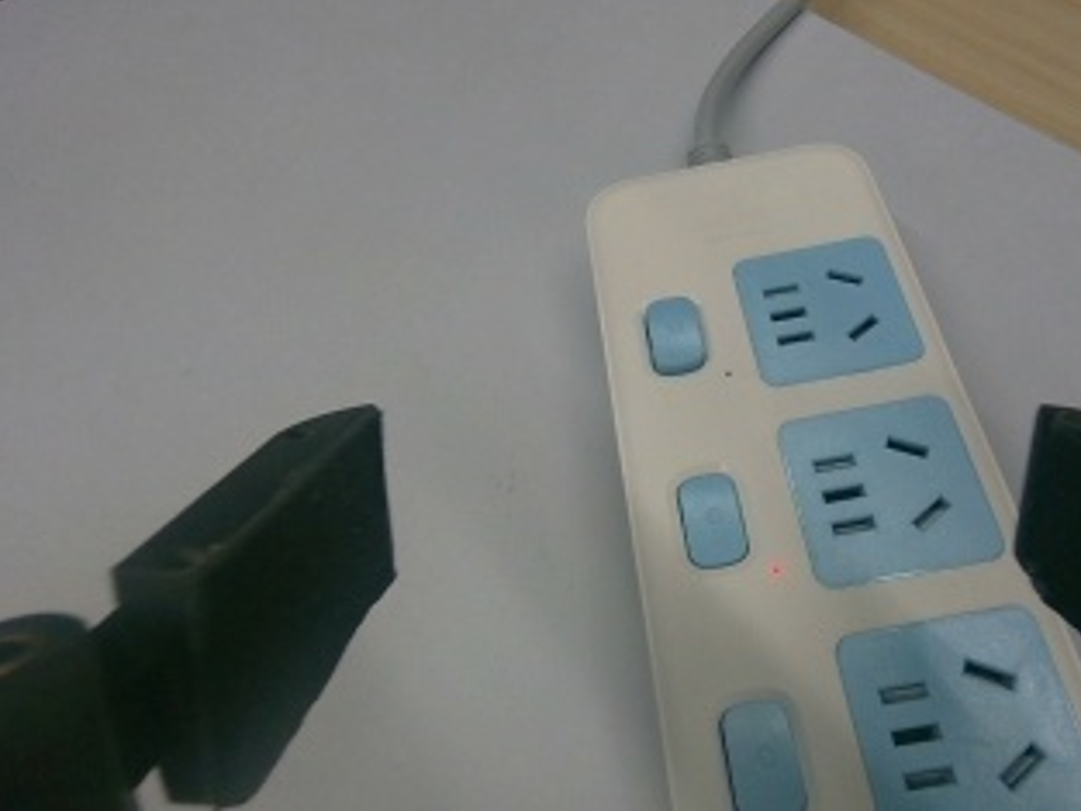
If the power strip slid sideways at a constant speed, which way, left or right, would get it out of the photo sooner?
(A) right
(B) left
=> (A)
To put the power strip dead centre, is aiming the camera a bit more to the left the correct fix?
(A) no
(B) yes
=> (A)
